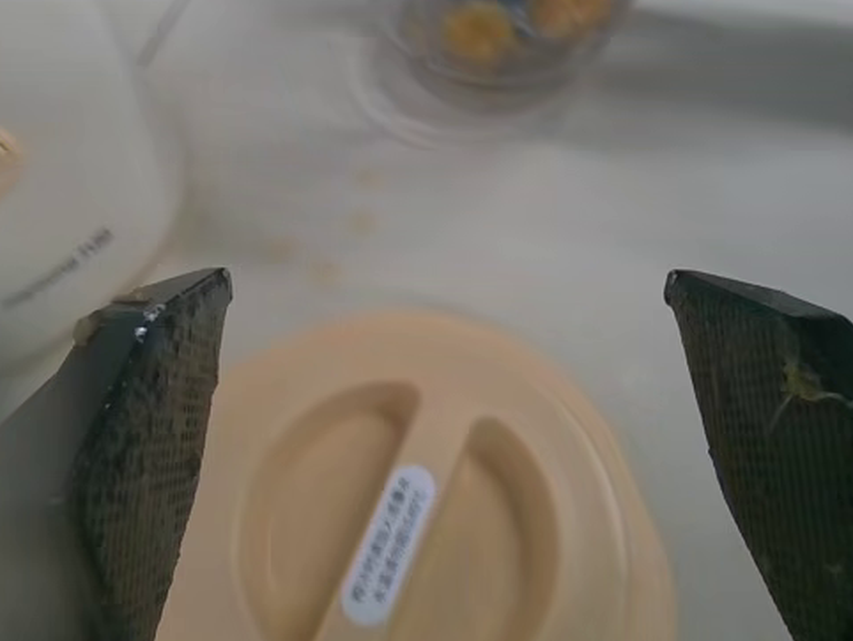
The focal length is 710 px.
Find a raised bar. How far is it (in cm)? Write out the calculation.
Location: (404, 521)
Endpoints: (368, 525), (419, 546)
Apparent size = sqrt((419 - 368)^2 + (546 - 525)^2) = 55 px
True size ≈ 1.4 cm
Depth = focal length * true size / apparent size = 710 * 1.4 / 55 = 18.1 cm
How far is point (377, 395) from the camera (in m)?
0.203
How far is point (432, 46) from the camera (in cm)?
25.3
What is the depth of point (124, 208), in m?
0.234
